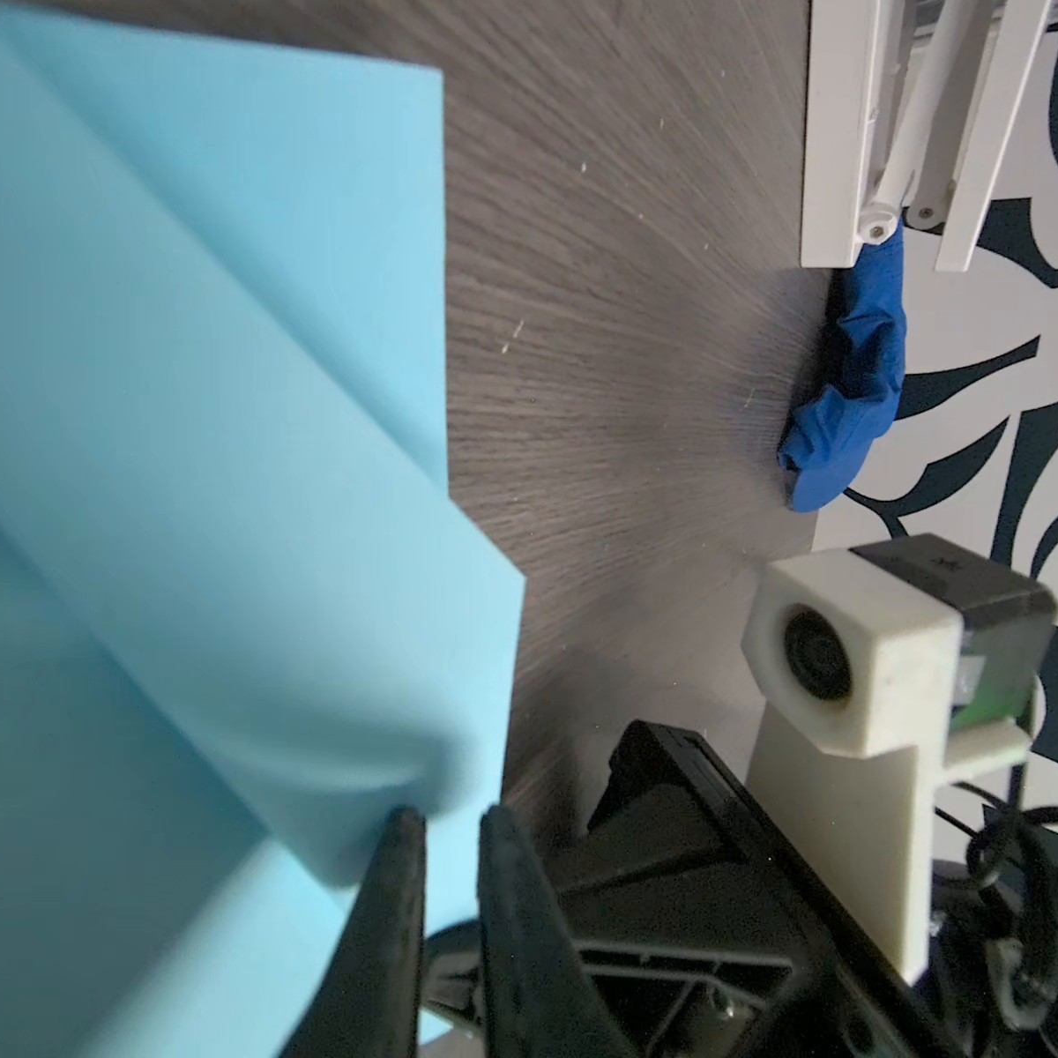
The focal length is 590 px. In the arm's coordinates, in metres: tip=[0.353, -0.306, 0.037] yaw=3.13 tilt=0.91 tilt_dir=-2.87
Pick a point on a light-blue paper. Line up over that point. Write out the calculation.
Light-blue paper: at (30, 178)
Going straight down, the gripper lands at: (349, 789)
Offset right in the image ≈ -0.039 m
Offset up in the image ≈ 0.086 m
Image right, in the arm's axes = (cos(yaw), sin(yaw)) = (cos(3.13), sin(3.13)) = (-1.000, 0.012)
Image up, in the arm's axes = (-sin(yaw), cos(yaw)) = (-0.012, -1.000)
Move = offset right * image right + offset up * image up = -0.039 * (-1.000, 0.012) + 0.086 * (-0.012, -1.000) = (0.038, -0.086) m
Goal = tip + move = (0.353, -0.306) + (0.038, -0.086) = (0.391, -0.392) m
Length of the move = sqrt(0.038^2 + (-0.086)^2) = 0.094 m
Lined up before moving (within 0.02 m)? 0.094 >= 0.02, so no
